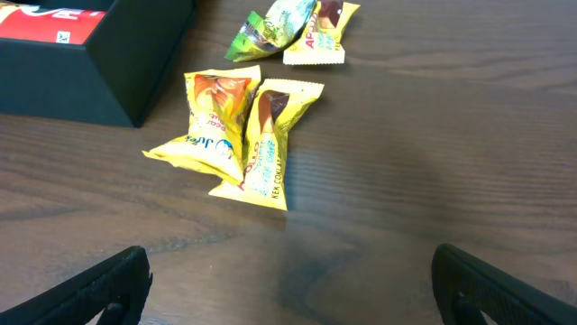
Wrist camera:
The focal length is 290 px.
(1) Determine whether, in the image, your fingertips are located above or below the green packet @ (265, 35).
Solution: The fingertips appear below the green packet @ (265, 35) in the image.
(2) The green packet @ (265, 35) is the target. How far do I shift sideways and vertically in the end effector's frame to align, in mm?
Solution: Shift 19 mm left and 65 mm up.
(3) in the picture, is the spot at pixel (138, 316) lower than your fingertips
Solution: Yes.
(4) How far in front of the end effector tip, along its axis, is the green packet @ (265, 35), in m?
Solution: About 0.208 m.
